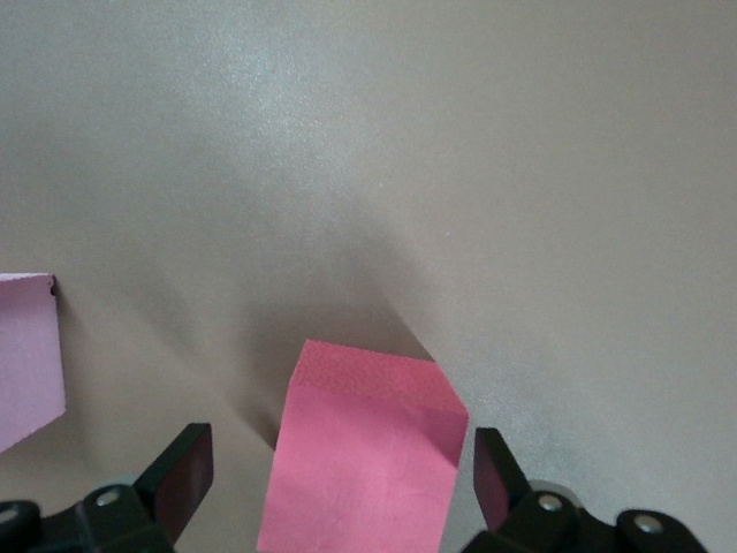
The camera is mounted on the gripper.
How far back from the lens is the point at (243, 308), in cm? 19.9 cm.
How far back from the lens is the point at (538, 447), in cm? 21.1 cm.
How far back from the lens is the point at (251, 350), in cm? 20.1 cm.
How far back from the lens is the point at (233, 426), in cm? 20.4 cm.
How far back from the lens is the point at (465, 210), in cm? 19.9 cm.
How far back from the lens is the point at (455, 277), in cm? 20.1 cm.
